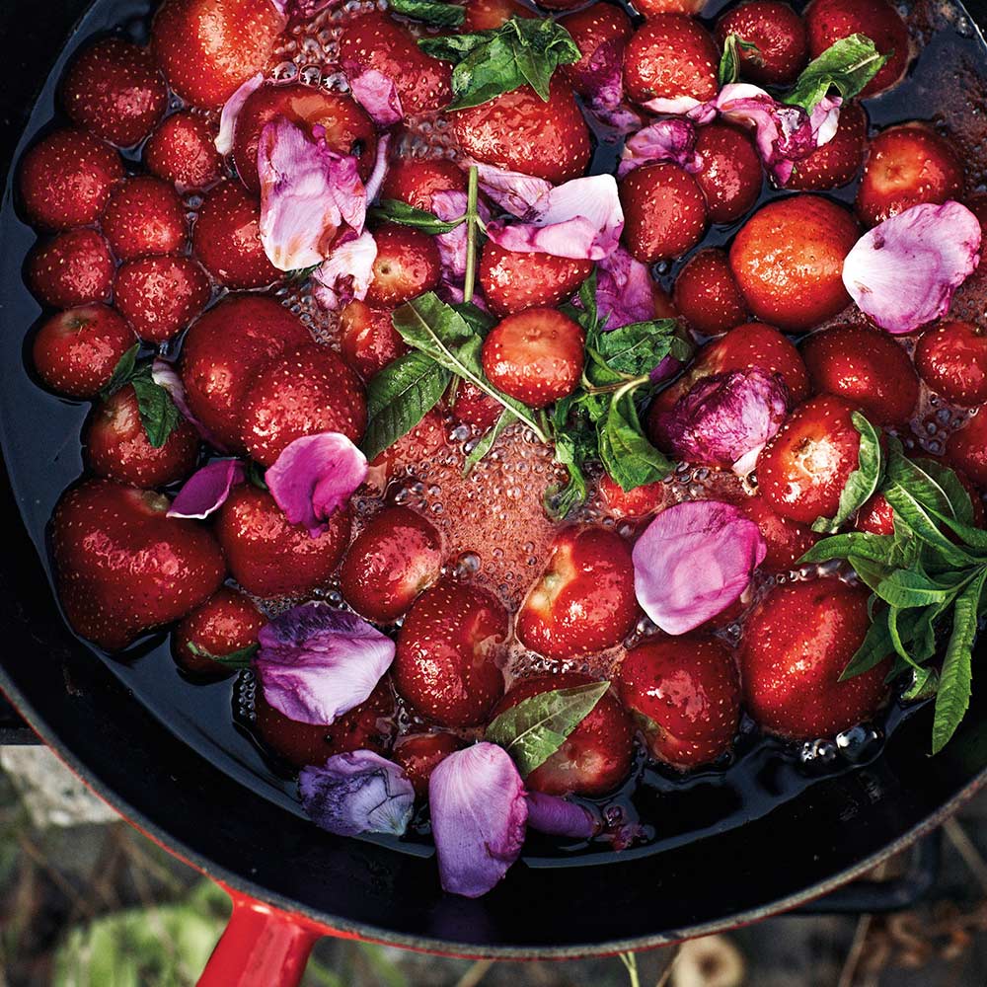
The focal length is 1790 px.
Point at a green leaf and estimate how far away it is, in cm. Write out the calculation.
Pixel: (543, 722)
Endpoints: (503, 748), (608, 682)
Size in pixels = sqrt((608 - 503)^2 + (748 - 682)^2) = 124 px
Real size: about 2.8 cm
Distance from the camera = focal length * real size / size in pixels = 1790 * 2.8 / 124 = 40.4 cm
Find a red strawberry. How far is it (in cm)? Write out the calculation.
Pixel: (128, 563)
Endpoints: (51, 527), (207, 598)
Size in pixels = sqrt((207 - 51)^2 + (598 - 527)^2) = 171 px
Real size: about 3.9 cm
Distance from the camera = focal length * real size / size in pixels = 1790 * 3.9 / 171 = 40.8 cm
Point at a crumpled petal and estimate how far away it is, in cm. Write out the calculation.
Pixel: (476, 818)
Endpoints: (472, 897), (482, 743)
Size in pixels = sqrt((482 - 472)^2 + (897 - 743)^2) = 154 px
Real size: about 3.5 cm
Distance from the camera = focal length * real size / size in pixels = 1790 * 3.5 / 154 = 40.7 cm
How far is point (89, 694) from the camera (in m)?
0.419
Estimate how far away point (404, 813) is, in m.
0.412
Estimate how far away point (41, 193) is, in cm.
42.5
